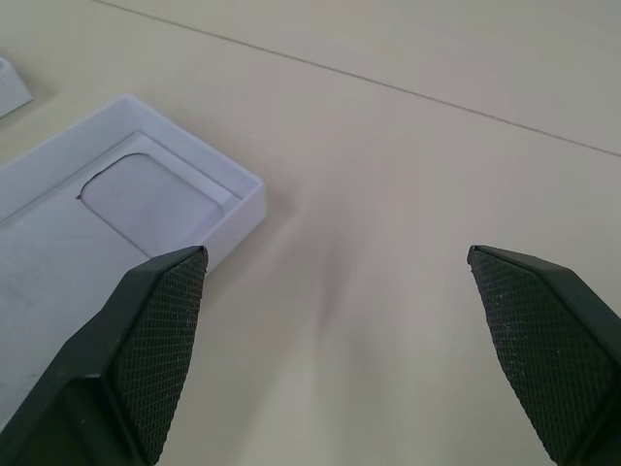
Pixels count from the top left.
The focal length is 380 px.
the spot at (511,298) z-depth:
0.082 metres
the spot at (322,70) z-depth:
0.266 metres
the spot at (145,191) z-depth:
0.208 metres
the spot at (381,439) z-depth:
0.146 metres
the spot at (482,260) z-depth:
0.097 metres
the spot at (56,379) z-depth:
0.055 metres
